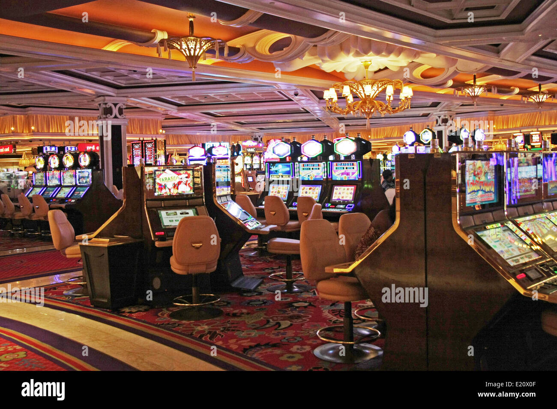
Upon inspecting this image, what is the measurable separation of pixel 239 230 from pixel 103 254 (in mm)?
1348

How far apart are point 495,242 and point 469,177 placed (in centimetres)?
37

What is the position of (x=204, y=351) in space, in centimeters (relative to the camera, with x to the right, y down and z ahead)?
(-50, 100, 343)

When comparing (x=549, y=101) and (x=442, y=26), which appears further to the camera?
(x=549, y=101)

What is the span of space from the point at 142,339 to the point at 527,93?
13001mm

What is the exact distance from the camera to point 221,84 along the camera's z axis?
10.8 metres

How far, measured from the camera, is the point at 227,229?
5188 mm

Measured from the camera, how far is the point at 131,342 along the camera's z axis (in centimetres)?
362

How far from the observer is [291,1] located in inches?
197

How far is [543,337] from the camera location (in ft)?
10.3

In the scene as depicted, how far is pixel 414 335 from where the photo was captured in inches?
110

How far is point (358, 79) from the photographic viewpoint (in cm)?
1017

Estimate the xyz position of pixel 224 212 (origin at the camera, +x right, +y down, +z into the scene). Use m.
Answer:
(-0.55, 0.08, 5.12)

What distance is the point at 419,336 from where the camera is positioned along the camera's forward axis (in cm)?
278

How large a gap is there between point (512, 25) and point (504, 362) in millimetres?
5119

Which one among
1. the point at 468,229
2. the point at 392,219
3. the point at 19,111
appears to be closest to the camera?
the point at 468,229

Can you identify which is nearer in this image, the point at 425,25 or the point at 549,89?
the point at 425,25

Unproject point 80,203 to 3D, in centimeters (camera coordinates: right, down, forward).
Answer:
(-356, -3, 909)

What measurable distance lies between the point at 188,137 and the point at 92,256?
16.9 meters

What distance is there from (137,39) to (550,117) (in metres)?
14.0

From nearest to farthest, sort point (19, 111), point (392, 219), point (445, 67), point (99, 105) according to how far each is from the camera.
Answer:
point (392, 219)
point (445, 67)
point (99, 105)
point (19, 111)

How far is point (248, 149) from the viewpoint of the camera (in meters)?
16.0

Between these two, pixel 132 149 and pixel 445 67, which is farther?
pixel 132 149
